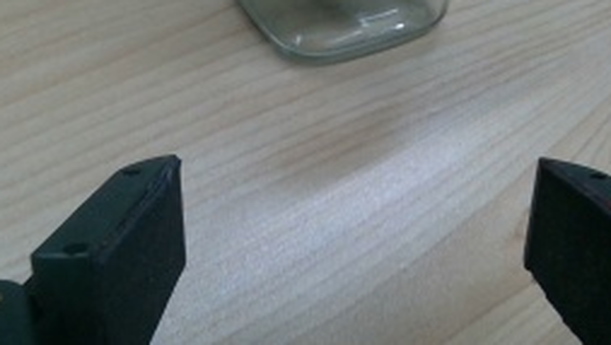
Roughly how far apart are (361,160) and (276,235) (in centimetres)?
3.6

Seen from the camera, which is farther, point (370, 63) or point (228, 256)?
point (370, 63)

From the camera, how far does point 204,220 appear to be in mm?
140

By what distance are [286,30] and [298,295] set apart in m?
0.101

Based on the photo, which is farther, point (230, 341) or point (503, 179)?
point (503, 179)

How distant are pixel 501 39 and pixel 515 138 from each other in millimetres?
49

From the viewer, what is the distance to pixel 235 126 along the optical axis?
16.0cm

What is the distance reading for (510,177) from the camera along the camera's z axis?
0.516ft

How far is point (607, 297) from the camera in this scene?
3.02 inches

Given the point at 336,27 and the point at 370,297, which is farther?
the point at 336,27

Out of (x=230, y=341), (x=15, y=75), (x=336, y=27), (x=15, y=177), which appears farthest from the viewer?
(x=336, y=27)

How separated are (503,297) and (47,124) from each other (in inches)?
5.38

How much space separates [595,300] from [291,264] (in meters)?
0.073

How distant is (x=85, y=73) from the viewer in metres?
0.168

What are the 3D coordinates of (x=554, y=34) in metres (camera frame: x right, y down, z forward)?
(0.096, -0.053, 0.200)

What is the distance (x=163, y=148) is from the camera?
0.502 feet

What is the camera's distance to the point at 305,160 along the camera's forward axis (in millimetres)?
155

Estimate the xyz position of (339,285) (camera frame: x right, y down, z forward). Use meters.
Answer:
(0.008, 0.028, 0.132)

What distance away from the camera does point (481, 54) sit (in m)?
0.190

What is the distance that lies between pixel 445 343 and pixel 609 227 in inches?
2.39

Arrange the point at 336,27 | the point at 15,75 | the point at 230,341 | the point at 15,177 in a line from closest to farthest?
1. the point at 230,341
2. the point at 15,177
3. the point at 15,75
4. the point at 336,27

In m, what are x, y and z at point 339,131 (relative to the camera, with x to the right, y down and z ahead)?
(0.010, -0.013, 0.162)

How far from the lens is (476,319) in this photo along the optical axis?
13.0cm
